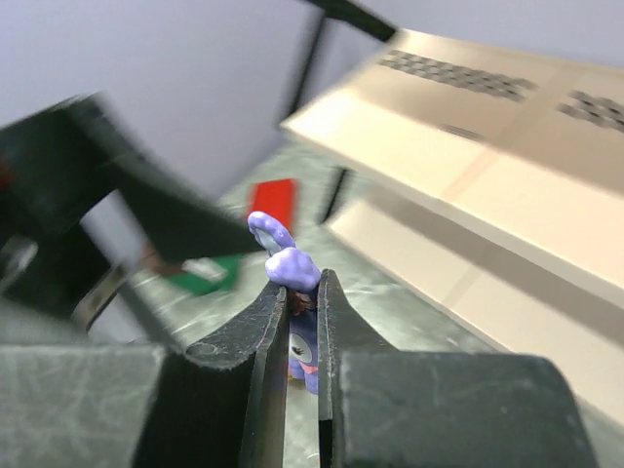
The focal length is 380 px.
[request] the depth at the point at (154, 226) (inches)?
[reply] 8.4 inches, roughly.
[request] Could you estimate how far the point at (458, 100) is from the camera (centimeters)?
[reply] About 42.4 centimeters from the camera.
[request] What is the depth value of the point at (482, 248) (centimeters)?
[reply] I'd estimate 53.4 centimeters.
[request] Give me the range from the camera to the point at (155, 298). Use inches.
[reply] Maybe 26.3 inches.
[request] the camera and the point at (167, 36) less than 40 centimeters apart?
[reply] no
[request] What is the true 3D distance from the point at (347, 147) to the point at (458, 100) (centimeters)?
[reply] Around 13.5 centimeters.
